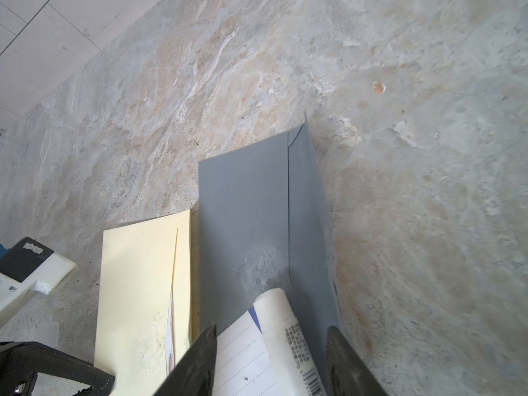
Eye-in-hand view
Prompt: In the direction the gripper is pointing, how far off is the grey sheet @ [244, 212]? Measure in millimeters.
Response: Something like 110 millimeters.

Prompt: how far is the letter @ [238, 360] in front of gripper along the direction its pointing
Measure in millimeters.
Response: Estimated 39 millimeters.

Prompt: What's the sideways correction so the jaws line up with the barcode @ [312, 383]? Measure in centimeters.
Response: Roughly 2.6 centimeters right for the barcode @ [312, 383].

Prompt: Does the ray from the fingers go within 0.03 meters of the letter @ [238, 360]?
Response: no

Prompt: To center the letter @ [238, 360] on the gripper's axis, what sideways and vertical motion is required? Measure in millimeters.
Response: The gripper should go 18 millimeters left and 76 millimeters down.

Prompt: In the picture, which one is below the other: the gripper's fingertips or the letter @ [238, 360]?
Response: The letter @ [238, 360] appears below the gripper's fingertips in the picture.

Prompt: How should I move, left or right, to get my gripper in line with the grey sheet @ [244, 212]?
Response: Easy: left.

